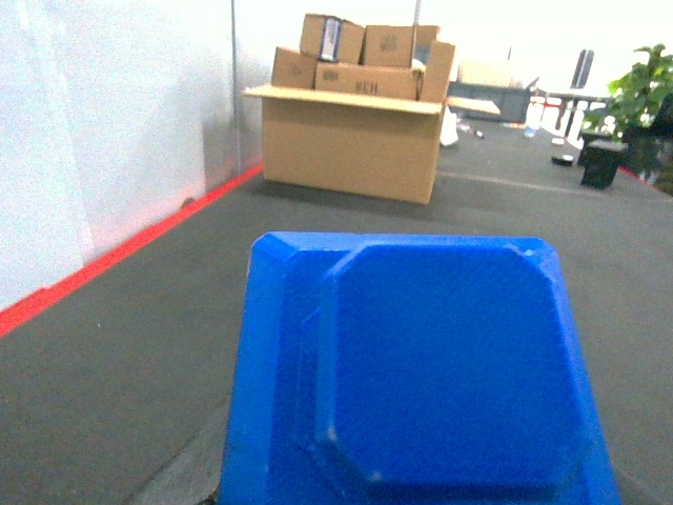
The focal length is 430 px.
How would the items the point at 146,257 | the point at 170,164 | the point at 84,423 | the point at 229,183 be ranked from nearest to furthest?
the point at 84,423
the point at 146,257
the point at 170,164
the point at 229,183

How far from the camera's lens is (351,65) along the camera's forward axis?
103.9 centimetres

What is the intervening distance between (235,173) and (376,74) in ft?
1.592

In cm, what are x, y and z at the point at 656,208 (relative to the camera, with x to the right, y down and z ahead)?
(92.0, -16.1, 124.7)

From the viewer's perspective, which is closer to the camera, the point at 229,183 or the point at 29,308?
the point at 29,308

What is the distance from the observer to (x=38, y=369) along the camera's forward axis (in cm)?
48.1

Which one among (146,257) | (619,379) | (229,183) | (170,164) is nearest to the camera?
(619,379)

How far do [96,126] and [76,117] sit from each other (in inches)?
1.66

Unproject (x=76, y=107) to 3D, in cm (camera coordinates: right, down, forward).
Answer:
(-40.9, -23.7, 64.3)

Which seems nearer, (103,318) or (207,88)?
(103,318)

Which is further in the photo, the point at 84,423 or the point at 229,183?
the point at 229,183

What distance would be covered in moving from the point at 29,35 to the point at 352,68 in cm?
67.0

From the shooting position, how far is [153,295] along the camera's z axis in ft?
2.087

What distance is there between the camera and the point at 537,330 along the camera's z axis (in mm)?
63

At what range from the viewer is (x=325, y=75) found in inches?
41.81

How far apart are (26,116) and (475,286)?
0.700 m

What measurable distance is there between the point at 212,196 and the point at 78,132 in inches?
16.42

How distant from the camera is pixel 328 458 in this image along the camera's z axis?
60mm

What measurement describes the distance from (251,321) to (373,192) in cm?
107.2

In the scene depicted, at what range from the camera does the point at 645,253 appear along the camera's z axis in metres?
0.934

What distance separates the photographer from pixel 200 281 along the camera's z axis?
0.682m

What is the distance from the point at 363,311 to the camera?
63mm

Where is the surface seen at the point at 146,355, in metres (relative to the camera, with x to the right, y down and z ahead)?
(-0.242, 0.112, 0.516)
